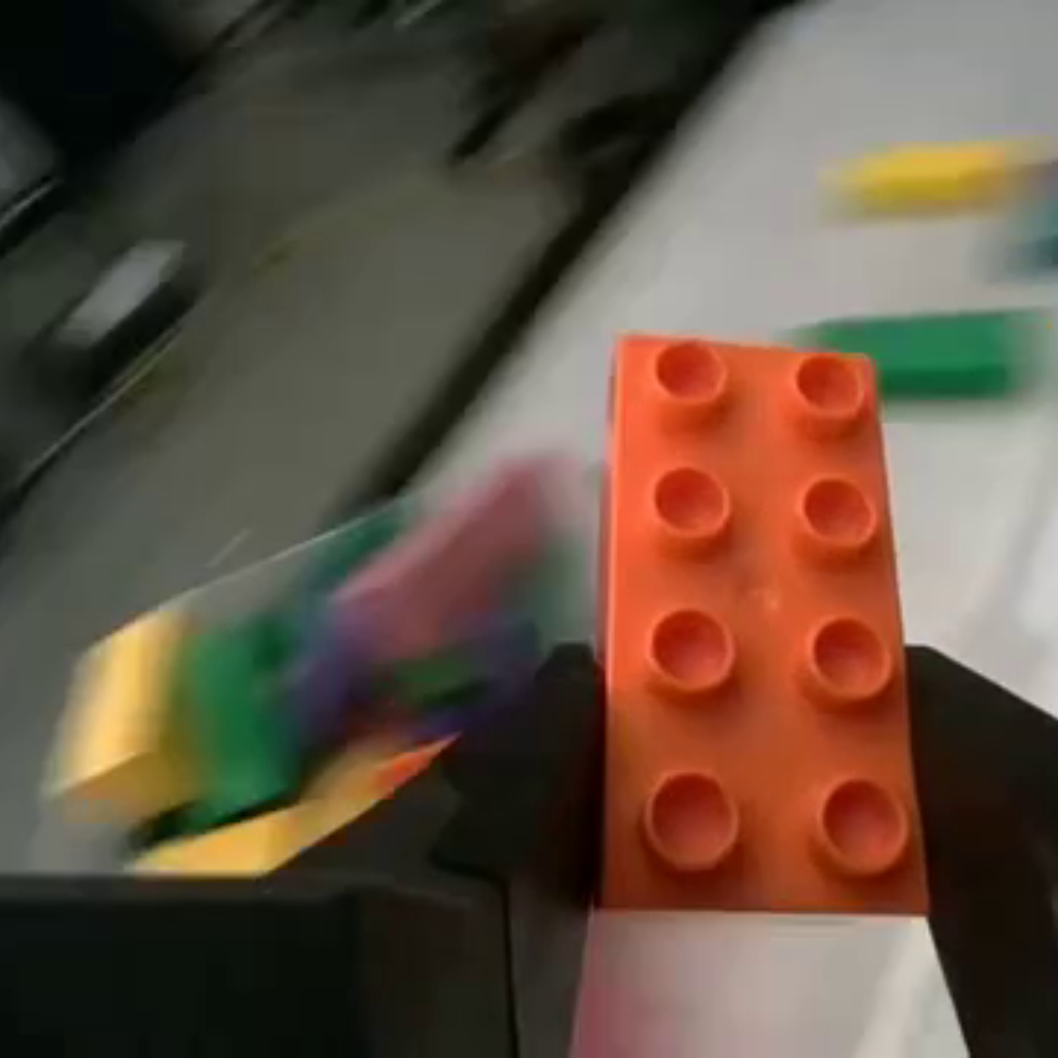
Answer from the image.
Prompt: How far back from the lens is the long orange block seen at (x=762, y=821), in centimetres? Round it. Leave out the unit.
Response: 9

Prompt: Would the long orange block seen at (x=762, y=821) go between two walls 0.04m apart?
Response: Yep.

